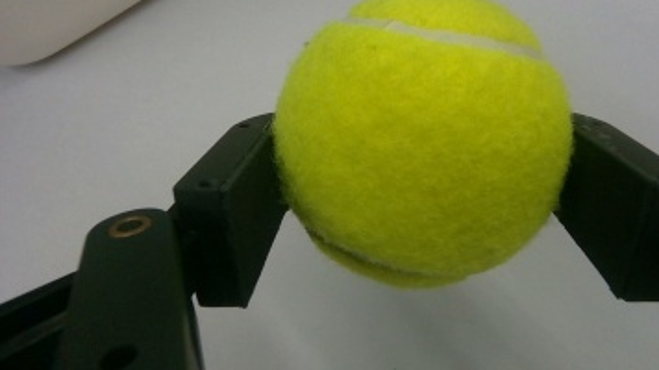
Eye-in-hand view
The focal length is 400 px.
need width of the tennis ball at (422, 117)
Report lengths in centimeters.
approximately 6 cm

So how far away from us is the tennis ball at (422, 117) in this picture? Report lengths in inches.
approximately 3 in

